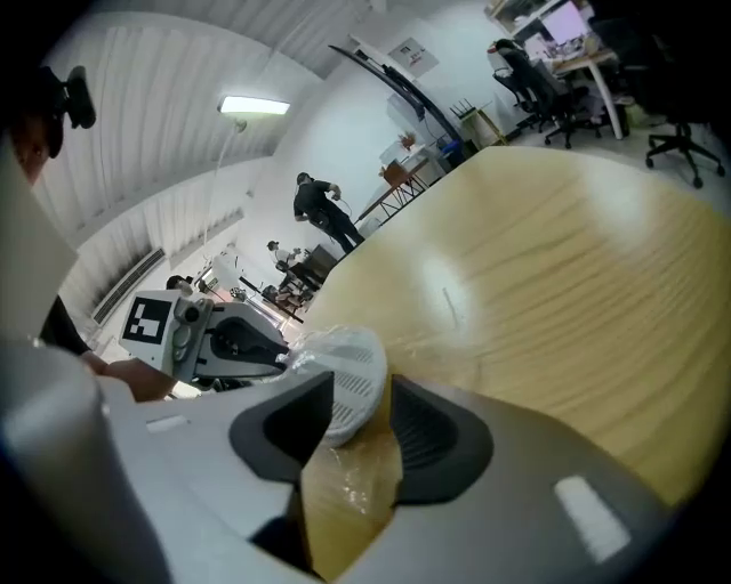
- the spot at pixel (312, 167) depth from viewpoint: 2806 millimetres
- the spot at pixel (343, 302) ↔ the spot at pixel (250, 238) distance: 5286 millimetres
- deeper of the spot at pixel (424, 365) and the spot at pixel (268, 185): the spot at pixel (268, 185)
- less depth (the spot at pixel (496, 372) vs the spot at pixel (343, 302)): the spot at pixel (496, 372)
